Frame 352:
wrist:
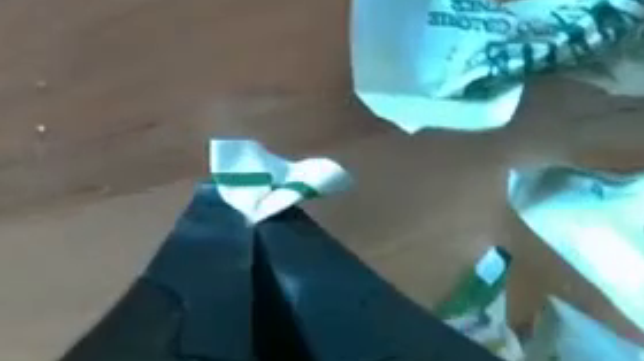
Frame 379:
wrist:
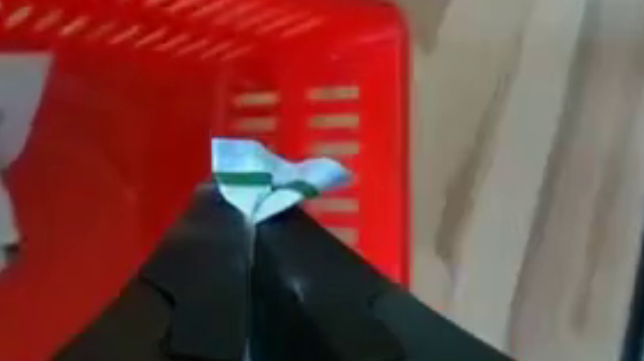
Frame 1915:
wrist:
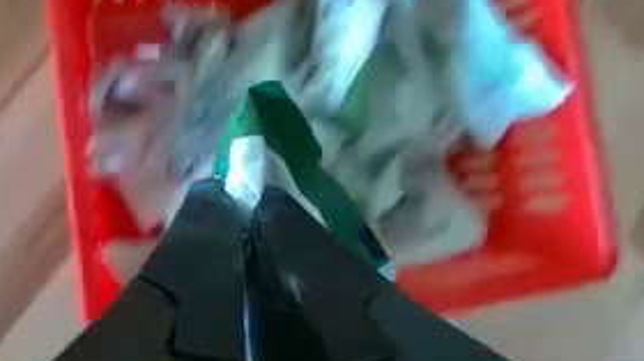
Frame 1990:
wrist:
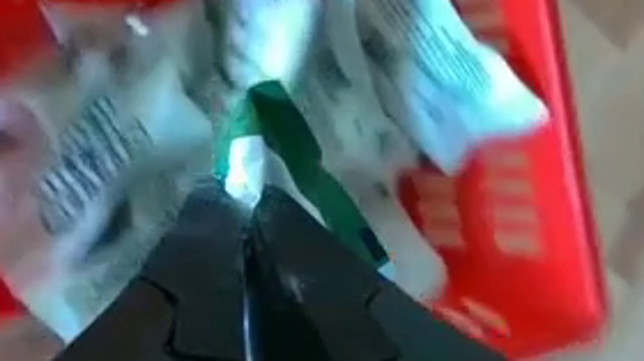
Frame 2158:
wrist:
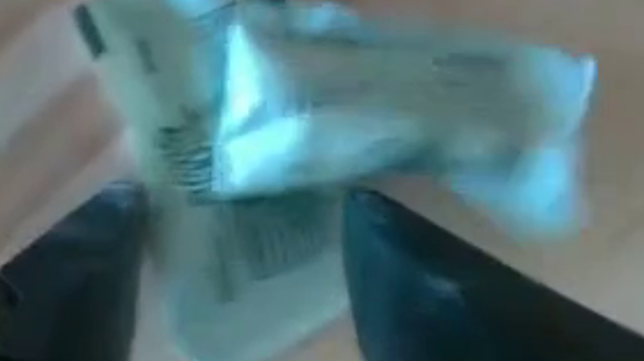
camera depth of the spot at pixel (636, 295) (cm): 12.6
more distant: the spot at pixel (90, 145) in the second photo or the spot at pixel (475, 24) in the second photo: spot at pixel (475, 24) in the second photo
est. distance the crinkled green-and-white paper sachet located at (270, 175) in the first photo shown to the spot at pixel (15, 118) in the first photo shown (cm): 3.8
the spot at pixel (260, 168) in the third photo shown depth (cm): 9.6
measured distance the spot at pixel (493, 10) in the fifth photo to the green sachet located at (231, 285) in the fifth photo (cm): 5.0
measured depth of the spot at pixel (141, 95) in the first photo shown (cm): 10.2
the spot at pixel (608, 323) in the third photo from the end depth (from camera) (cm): 30.4
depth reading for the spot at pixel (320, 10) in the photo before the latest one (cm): 16.3
